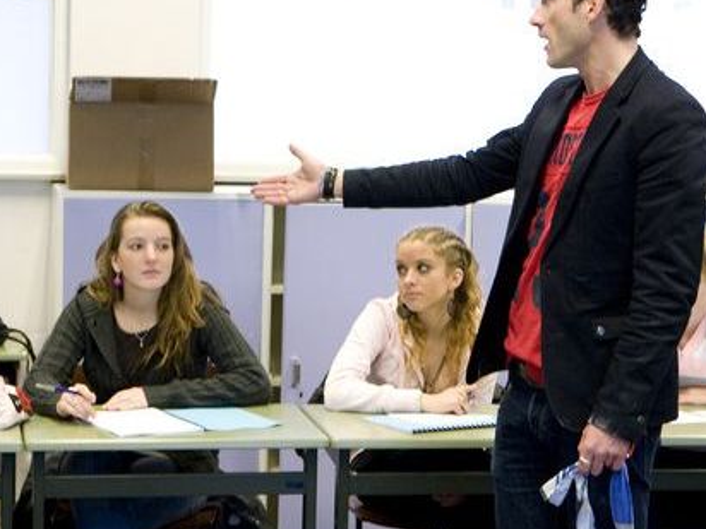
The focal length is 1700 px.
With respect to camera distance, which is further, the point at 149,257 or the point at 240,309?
the point at 240,309

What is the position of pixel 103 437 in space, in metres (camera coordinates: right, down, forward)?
(-0.57, 0.39, 3.86)

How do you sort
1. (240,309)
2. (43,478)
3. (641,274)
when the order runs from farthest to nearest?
(240,309), (43,478), (641,274)

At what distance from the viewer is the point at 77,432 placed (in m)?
3.90

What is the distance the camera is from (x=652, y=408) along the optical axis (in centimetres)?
316

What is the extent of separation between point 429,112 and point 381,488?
1985 millimetres

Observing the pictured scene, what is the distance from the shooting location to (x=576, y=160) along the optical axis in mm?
3199

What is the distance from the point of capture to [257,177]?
5572mm

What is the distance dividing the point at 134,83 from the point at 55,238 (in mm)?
571

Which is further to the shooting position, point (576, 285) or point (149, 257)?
point (149, 257)

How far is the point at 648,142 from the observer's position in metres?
3.13

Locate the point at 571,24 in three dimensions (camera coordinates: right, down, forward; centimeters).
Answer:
(41, -45, 321)

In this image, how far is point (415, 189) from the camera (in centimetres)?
369

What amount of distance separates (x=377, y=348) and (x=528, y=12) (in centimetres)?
180

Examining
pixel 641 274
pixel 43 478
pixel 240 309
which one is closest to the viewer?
pixel 641 274

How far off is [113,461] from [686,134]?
5.77ft

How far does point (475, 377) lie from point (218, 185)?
2114mm

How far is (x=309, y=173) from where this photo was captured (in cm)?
369

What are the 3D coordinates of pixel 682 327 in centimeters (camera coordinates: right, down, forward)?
(60, 12, 314)

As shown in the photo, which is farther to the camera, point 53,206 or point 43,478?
point 53,206

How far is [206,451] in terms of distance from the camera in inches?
165

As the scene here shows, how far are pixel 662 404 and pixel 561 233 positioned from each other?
37 centimetres

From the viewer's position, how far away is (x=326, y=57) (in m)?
5.67
